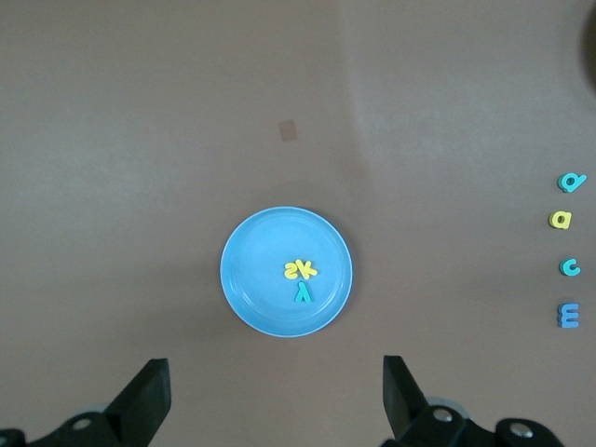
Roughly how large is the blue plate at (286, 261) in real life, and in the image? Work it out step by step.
True span ≈ 19.7 cm
Opposite edges: (221, 271), (352, 271)
Apparent span = 352 - 221 = 131 px
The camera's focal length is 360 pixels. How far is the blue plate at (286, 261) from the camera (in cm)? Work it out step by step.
Distance from the camera = focal length × true span / apparent span = 360 × 19.7 / 131 = 54.1 cm
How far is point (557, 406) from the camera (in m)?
0.549
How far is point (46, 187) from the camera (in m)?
0.577
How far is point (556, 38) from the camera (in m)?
0.499
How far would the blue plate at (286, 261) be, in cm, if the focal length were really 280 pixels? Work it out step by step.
Distance from the camera = focal length × true span / apparent span = 280 × 19.7 / 131 = 42.1 cm
